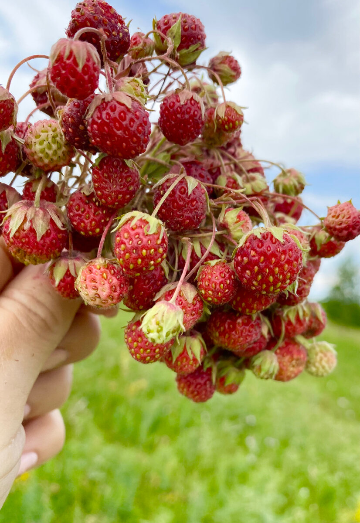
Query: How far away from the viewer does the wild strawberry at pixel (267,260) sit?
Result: roughly 0.15 m
